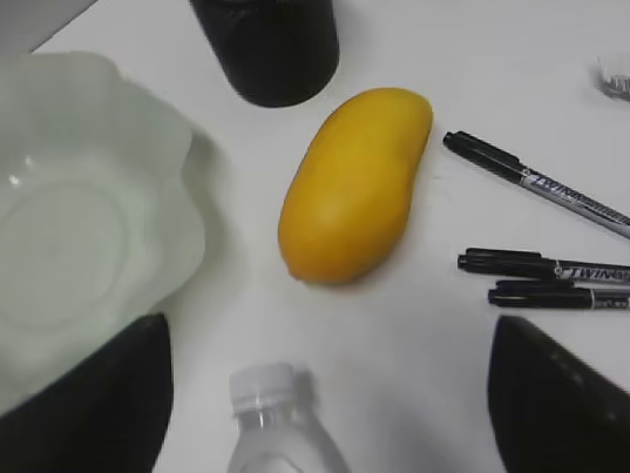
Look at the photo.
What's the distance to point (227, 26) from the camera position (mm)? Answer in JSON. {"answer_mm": 294}
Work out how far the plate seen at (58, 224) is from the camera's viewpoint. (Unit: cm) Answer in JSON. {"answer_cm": 36.2}
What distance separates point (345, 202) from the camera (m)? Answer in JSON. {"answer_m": 0.280}
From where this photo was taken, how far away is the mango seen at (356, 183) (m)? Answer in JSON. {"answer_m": 0.282}
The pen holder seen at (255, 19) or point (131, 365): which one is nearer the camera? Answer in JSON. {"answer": "point (131, 365)"}
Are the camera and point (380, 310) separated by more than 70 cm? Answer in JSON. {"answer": false}
